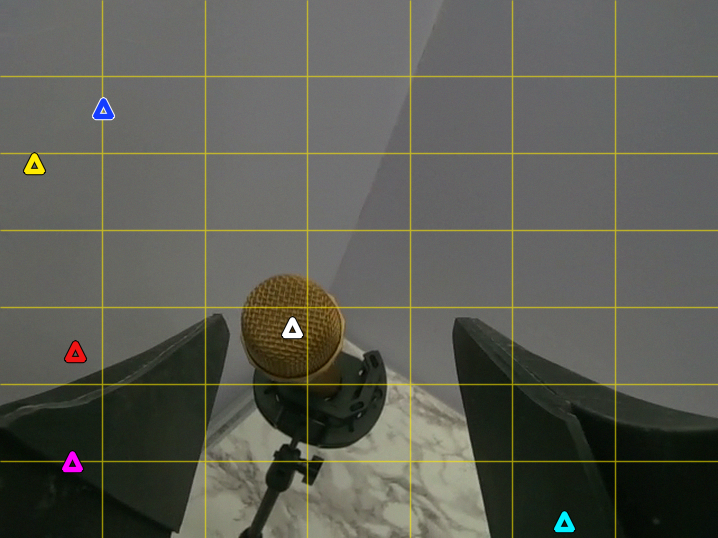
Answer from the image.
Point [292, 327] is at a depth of nineteen centimetres.
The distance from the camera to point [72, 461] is seven centimetres.
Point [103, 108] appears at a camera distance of twenty-six centimetres.
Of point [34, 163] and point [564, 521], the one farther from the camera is point [34, 163].
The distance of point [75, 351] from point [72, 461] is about thirty-three centimetres.
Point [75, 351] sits thirty-five centimetres from the camera.
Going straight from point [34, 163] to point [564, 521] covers twenty-nine centimetres.
